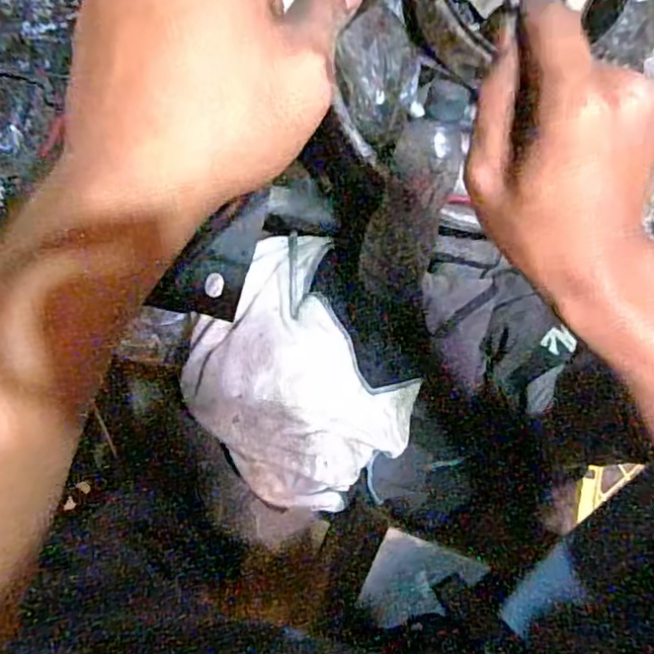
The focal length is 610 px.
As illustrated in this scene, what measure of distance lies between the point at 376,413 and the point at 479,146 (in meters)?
0.391

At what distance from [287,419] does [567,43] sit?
0.393m

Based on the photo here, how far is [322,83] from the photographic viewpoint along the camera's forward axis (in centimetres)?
22.6

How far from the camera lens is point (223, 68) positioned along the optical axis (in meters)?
0.208

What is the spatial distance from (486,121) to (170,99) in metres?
0.148

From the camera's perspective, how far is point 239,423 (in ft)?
1.894

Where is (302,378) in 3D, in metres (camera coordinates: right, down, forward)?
(-0.022, 0.053, 0.582)

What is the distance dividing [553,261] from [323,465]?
371 mm

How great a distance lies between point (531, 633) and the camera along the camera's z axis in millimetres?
440

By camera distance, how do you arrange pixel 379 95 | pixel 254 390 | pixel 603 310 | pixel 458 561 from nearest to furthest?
pixel 603 310 < pixel 458 561 < pixel 254 390 < pixel 379 95

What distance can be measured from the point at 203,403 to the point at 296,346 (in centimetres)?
10.6

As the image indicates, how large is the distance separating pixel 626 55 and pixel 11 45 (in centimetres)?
59.2

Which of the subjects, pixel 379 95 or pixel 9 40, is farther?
pixel 379 95

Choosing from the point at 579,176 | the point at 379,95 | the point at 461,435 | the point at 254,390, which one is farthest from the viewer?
the point at 461,435

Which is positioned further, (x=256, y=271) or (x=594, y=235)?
(x=256, y=271)

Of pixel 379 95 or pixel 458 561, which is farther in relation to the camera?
pixel 379 95

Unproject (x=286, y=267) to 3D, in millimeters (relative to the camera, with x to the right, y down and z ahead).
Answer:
(-42, -57, 649)

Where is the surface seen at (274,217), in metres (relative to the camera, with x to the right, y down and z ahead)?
(-0.053, -0.106, 0.648)

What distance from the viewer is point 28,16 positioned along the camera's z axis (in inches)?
12.65

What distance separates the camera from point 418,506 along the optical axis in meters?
0.676

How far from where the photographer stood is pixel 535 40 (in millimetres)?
270

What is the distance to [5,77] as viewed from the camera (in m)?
0.318

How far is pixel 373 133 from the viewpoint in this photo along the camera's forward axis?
62.5cm
